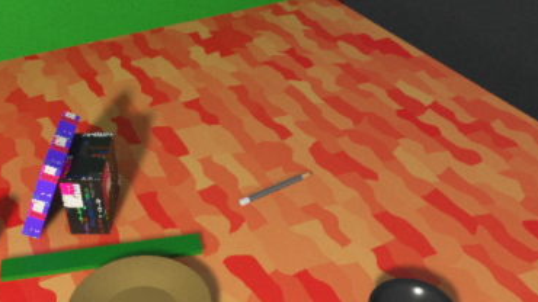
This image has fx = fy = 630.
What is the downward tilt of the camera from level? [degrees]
35
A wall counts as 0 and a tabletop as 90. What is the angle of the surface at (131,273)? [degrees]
63
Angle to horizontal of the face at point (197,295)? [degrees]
27
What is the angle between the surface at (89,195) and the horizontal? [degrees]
90
